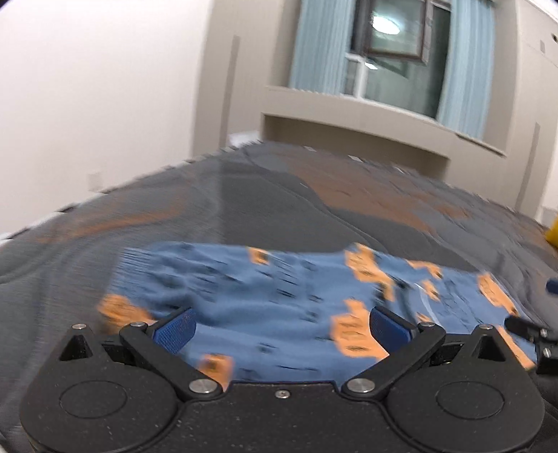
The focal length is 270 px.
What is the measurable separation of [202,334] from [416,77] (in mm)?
2857

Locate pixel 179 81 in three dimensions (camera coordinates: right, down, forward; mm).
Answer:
(-682, -1006, 1566)

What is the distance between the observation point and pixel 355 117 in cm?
163.2

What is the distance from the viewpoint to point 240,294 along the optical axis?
21.1 cm

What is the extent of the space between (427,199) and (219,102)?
157.8cm

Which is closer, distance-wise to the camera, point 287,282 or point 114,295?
point 114,295

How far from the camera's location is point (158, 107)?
1.480 m

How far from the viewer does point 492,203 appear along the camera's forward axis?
43.37 inches

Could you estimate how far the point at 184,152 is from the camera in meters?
1.891

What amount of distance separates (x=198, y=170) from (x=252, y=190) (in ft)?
0.616

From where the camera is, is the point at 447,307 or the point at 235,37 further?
the point at 235,37

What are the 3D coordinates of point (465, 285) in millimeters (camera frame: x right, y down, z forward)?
(243, 73, 283)

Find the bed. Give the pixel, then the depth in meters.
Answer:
(244,197), 0.479 meters

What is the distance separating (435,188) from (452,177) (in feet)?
2.821

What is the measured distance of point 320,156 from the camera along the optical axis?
43.59 inches

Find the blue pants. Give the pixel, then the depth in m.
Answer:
(265, 294), 0.223 m

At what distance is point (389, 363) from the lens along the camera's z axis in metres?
0.066

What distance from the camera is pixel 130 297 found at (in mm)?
156

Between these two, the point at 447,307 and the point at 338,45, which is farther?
the point at 338,45
